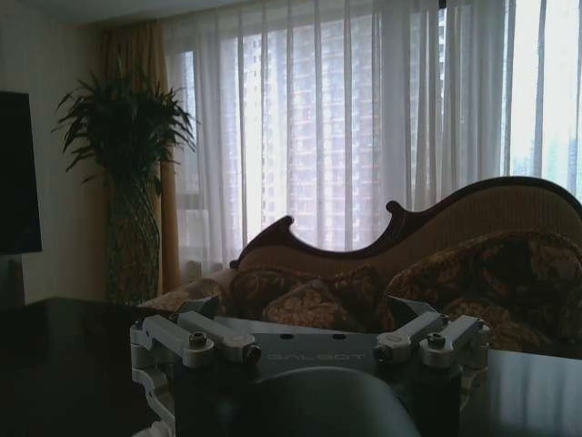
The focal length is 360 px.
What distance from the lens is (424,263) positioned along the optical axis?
4.815ft

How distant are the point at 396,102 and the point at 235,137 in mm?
1118

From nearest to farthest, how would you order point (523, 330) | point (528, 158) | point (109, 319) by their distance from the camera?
point (109, 319), point (523, 330), point (528, 158)

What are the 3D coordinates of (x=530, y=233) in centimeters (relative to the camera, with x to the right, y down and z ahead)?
(90.3, 4.8, 130.8)

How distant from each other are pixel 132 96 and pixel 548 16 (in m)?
2.259

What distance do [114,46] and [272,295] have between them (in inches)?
90.97

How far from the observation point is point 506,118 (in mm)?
2030

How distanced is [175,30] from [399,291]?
2.460 meters

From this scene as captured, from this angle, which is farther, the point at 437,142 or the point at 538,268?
the point at 437,142

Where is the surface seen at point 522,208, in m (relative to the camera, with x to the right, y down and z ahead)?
(0.983, -0.052, 1.474)

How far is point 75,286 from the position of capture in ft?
8.602

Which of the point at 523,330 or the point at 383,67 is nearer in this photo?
the point at 523,330

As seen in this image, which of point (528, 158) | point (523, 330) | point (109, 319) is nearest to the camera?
point (109, 319)

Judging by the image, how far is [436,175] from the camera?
216.3cm

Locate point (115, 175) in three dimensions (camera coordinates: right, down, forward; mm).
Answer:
(-982, -260, 2035)

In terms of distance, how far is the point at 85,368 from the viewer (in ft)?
1.567

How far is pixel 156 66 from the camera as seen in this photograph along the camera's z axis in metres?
2.585

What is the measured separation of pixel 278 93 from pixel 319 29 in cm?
47.8

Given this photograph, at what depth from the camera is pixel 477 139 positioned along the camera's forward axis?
2.086 metres

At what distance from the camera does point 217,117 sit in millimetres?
2605

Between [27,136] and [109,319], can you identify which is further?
[27,136]

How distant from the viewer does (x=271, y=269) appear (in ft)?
5.624

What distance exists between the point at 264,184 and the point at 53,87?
1.562m
